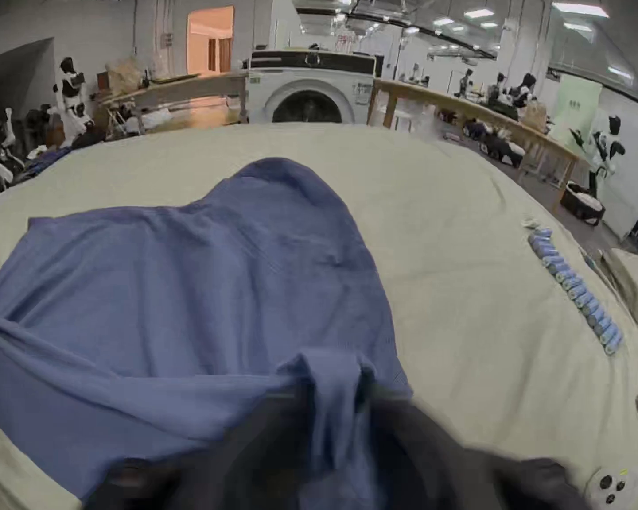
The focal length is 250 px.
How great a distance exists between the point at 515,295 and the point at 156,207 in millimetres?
473

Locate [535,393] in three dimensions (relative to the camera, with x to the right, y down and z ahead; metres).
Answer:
(0.202, 0.128, 0.151)

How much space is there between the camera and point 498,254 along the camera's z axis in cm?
30.5

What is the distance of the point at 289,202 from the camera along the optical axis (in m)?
0.302

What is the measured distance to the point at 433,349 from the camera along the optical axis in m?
0.192

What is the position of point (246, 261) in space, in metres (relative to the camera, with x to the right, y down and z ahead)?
(-0.068, 0.005, 0.229)

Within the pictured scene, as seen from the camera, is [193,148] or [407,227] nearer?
[407,227]

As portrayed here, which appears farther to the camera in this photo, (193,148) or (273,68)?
(273,68)

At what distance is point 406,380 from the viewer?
0.165m

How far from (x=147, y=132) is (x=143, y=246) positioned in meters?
1.701

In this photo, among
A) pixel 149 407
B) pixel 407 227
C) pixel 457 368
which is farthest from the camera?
pixel 407 227

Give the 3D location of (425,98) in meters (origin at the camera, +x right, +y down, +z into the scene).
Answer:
(0.498, -0.772, 1.000)

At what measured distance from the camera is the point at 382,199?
0.378 metres

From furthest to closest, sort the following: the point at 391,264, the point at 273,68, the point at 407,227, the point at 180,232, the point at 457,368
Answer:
the point at 273,68
the point at 407,227
the point at 391,264
the point at 180,232
the point at 457,368

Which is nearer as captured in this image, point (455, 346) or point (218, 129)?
point (455, 346)

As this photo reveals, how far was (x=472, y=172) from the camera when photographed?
21.97 inches

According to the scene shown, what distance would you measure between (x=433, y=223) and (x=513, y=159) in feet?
13.196

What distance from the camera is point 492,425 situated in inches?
5.37

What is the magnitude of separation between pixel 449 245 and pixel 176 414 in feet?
1.102

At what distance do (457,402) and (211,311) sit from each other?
0.210 meters

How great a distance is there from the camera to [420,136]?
771mm

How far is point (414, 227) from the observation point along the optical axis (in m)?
0.330

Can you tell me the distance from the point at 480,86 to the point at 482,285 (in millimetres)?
6737
